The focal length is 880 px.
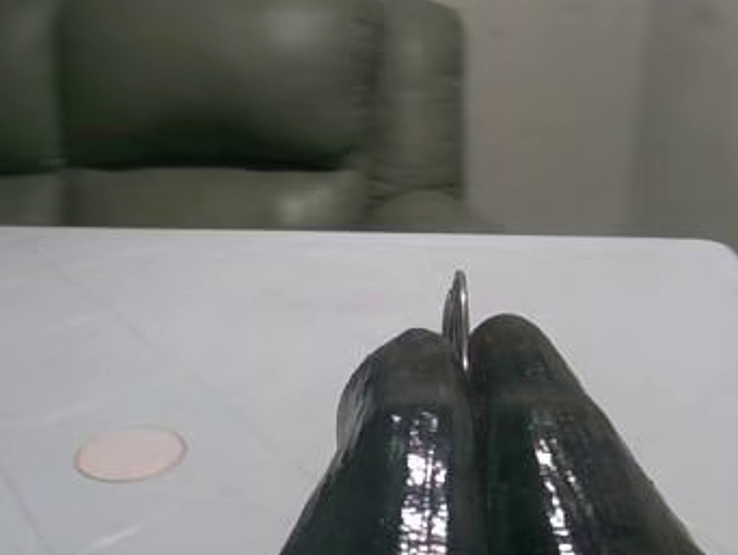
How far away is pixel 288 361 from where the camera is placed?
0.504 meters

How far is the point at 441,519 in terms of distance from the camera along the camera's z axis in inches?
2.49

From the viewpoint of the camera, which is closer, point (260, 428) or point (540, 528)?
point (540, 528)

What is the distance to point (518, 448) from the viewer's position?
0.228 feet

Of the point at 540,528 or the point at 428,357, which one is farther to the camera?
the point at 428,357

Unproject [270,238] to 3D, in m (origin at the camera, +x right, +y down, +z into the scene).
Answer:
(-0.093, -0.037, 0.847)

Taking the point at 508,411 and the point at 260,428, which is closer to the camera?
the point at 508,411

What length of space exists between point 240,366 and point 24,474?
141 millimetres

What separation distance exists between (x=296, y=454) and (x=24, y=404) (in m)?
0.150

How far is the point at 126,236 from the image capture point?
2.807ft

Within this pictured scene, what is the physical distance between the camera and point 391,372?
8.3 cm

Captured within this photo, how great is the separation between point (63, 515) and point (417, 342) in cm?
30.6

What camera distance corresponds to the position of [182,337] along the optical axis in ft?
1.766

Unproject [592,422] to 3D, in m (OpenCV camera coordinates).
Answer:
(0.018, 0.012, 0.072)

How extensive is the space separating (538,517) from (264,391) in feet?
1.337

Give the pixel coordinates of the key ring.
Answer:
(456, 305)

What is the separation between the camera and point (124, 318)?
0.580 meters

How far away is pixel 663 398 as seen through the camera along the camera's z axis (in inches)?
18.11
